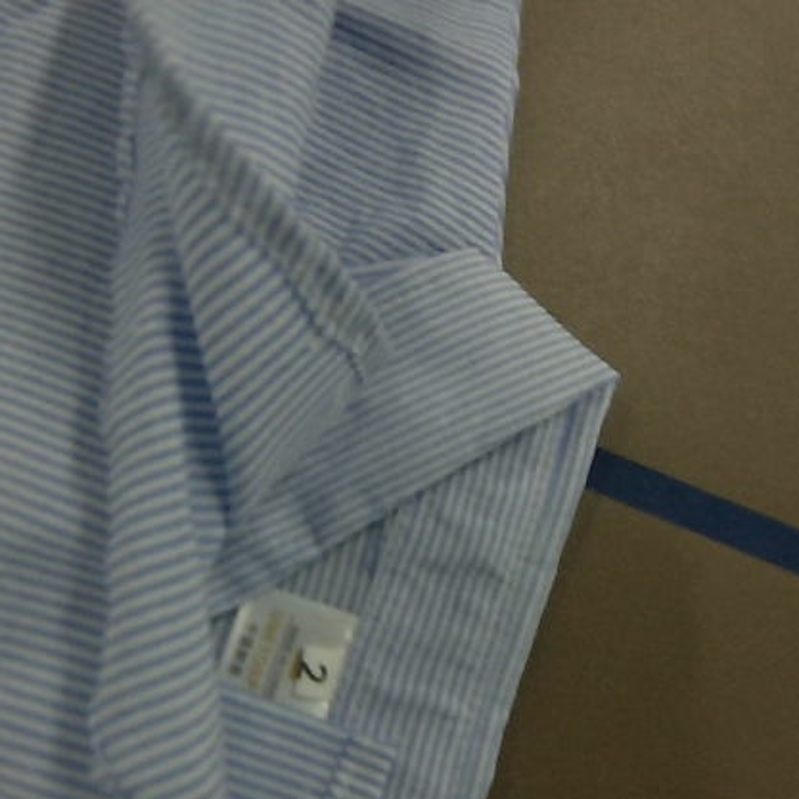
### What's the white neck label seen at [292, 658]'s width? Measure in centimetres.
2.4cm.

### Give me the depth of the white neck label seen at [292, 658].
A. 17.7cm
B. 32.1cm
A

